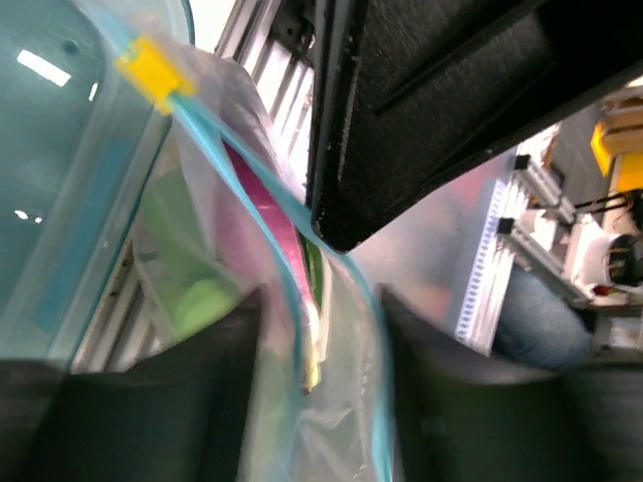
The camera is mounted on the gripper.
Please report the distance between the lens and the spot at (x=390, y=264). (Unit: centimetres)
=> roughly 50.6cm
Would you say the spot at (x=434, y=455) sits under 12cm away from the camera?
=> yes
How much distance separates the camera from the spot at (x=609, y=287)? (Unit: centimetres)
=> roughly 82.5cm
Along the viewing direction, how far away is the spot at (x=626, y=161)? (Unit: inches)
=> roughly 137.2in
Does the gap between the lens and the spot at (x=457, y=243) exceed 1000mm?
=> no
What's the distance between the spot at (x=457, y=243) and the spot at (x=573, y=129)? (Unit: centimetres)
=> roughly 298.3cm
